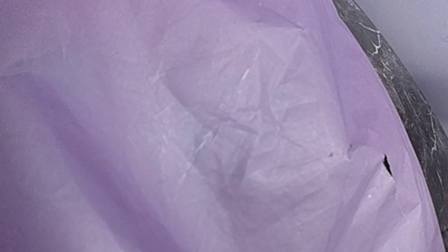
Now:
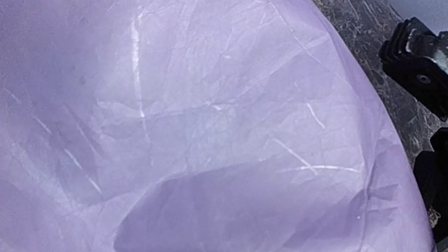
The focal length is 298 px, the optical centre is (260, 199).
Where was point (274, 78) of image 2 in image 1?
[401, 212]
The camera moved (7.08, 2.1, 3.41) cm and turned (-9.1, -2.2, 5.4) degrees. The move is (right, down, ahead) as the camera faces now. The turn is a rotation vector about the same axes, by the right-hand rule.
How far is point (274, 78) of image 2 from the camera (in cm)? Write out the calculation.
Match in image 1: (401, 212)
Lens distortion: too large to triangulate
Depth ≈ 10.0 cm
